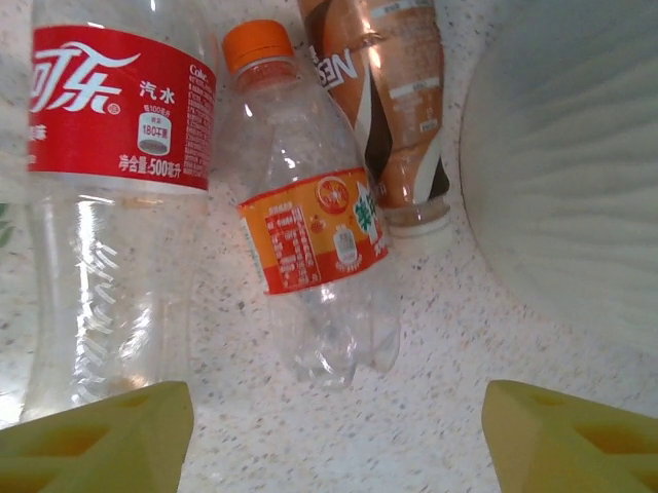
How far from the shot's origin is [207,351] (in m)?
0.199

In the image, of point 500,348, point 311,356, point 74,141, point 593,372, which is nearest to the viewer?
point 74,141

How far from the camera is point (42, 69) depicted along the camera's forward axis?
12.3 cm

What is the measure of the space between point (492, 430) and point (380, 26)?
0.481 feet

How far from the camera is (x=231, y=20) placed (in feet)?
0.628

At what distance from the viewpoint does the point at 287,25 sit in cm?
20.0

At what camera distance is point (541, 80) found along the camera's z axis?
174mm

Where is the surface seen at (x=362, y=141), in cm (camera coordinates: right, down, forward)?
(1.5, -5.1, 18.6)

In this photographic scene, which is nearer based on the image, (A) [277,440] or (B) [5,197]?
(B) [5,197]

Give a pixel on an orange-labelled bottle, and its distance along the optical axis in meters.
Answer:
[315, 226], 0.154 meters

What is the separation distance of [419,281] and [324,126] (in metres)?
0.113

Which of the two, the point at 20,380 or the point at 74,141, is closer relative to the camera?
the point at 74,141

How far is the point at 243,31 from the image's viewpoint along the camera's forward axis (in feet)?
0.537

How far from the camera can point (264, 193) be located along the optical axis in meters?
0.159

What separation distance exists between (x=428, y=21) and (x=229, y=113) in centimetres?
9.1

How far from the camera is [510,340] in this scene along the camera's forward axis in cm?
25.8

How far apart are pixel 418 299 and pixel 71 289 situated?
0.177 meters

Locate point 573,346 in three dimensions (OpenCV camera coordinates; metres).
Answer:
(0.168, 0.067, 0.276)
